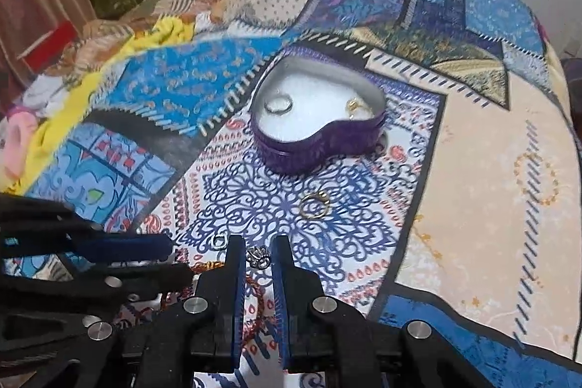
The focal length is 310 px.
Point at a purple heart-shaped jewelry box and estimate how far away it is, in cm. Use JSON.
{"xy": [349, 136], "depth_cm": 20.3}
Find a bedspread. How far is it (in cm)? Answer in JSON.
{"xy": [476, 226], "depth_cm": 16.6}
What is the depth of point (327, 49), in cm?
28.6
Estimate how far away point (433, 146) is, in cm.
21.4
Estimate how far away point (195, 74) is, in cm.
33.0
